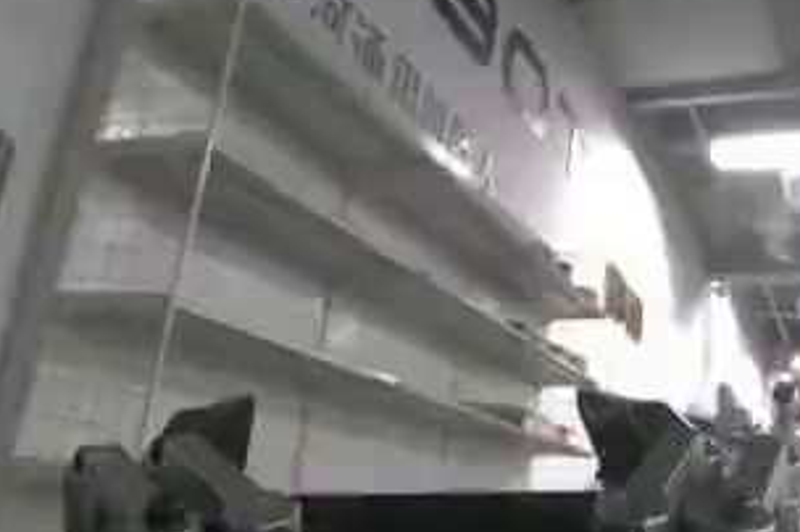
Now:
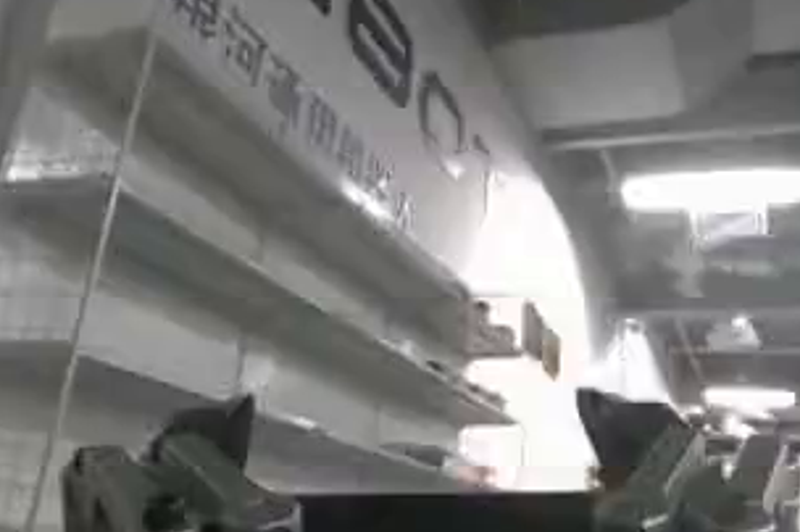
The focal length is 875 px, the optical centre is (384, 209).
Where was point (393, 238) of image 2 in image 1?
[475, 197]
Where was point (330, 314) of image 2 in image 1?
[414, 273]
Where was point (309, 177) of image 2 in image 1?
[392, 136]
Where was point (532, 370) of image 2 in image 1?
[615, 331]
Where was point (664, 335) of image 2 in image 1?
[751, 300]
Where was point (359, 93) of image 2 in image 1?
[442, 52]
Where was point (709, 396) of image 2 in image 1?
[797, 363]
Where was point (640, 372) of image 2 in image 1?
[725, 337]
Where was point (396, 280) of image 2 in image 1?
[479, 240]
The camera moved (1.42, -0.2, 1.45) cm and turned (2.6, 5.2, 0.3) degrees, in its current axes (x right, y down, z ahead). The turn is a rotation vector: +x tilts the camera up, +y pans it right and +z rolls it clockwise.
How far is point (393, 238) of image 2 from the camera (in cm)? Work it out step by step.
Same point in image 1: (475, 197)
Lens distortion: small
With the camera's turn undone = (475, 197) rotated by (-2.6, -5.2, -0.3) degrees = (395, 236)
Parallax in x = 395 - 393 = 2 px, too small to triangulate
Depth ≈ 297.1 cm
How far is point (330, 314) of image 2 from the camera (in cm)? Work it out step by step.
Same point in image 1: (414, 273)
Lens distortion: small
With the camera's turn undone = (414, 273) rotated by (-2.6, -5.2, -0.3) degrees = (335, 313)
Parallax in x = 335 - 330 = 5 px, too small to triangulate
Depth ≈ 260.1 cm
